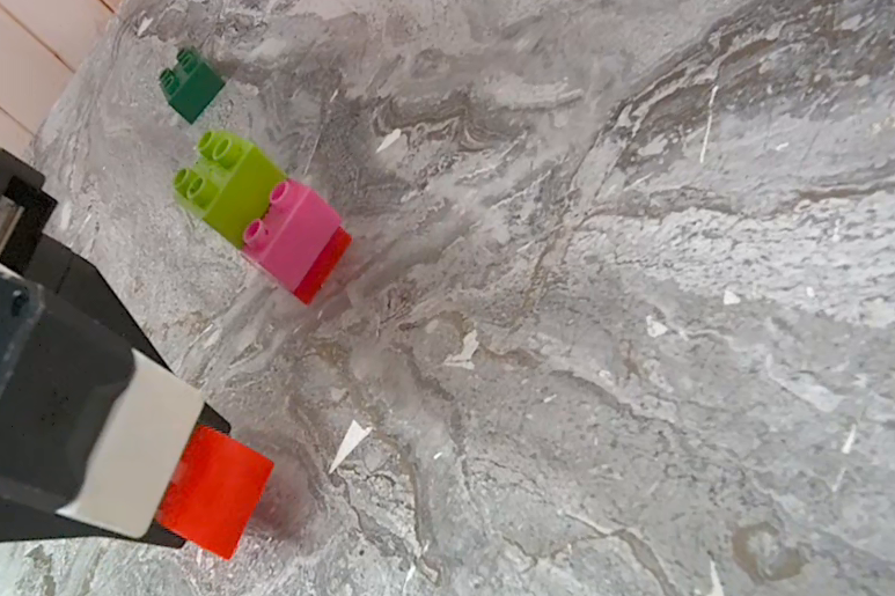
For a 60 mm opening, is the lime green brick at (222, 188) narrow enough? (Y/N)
Y
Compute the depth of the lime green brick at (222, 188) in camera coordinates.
289 mm
